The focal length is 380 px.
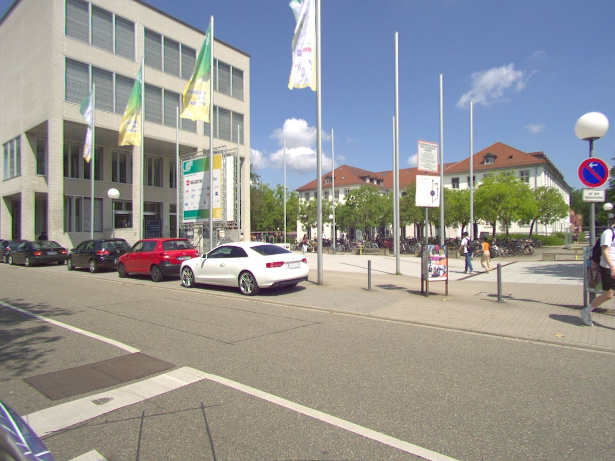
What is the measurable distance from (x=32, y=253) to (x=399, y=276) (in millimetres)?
18977

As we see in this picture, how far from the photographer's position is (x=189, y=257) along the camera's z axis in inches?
553

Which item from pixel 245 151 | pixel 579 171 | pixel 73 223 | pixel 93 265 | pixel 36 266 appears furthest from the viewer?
pixel 245 151

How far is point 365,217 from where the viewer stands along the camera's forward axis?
39901mm

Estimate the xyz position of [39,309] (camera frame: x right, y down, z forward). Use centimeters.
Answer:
(-565, 163, 821)

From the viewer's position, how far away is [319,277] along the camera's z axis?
14.0 meters

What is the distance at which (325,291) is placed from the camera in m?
10.4

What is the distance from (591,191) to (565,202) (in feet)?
123

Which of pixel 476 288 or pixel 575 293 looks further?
pixel 476 288

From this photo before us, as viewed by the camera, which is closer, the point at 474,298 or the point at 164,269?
the point at 474,298

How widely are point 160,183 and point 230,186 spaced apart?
2187 centimetres

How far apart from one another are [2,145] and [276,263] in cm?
3346

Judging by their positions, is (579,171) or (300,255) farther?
(300,255)

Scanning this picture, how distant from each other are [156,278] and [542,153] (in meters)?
62.0

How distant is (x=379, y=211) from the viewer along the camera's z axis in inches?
1481

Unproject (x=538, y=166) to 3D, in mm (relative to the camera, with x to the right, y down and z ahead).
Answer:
(33104, -8957, 54252)

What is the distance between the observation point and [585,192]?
23.6ft

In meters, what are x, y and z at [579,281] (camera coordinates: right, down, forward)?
(9.11, 1.65, 12.64)

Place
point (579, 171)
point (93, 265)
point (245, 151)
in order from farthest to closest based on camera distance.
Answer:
point (245, 151) > point (93, 265) > point (579, 171)

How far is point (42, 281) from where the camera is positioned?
14489 mm

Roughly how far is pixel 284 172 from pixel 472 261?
21.5m

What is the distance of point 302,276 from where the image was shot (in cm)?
1034

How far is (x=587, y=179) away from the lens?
24.5 ft
